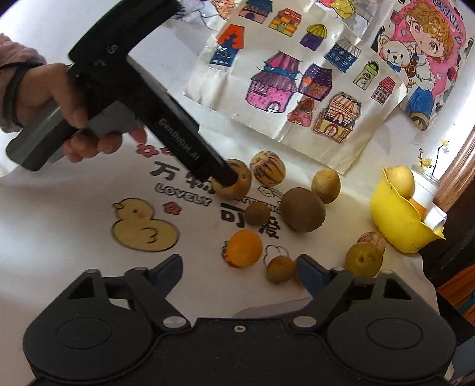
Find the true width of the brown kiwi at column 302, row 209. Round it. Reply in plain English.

Measured across, the brown kiwi at column 302, row 209 comes to 5 cm.

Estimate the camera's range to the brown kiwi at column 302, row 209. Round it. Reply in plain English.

The camera is separated from the brown kiwi at column 302, row 209 by 26 cm.

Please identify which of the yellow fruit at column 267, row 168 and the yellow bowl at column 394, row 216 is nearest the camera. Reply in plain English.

Of the yellow fruit at column 267, row 168 and the yellow bowl at column 394, row 216, nearest the camera position is the yellow fruit.

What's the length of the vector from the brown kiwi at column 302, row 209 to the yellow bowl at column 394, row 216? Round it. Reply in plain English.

Straight-line distance, the brown kiwi at column 302, row 209 to the yellow bowl at column 394, row 216: 23 cm.

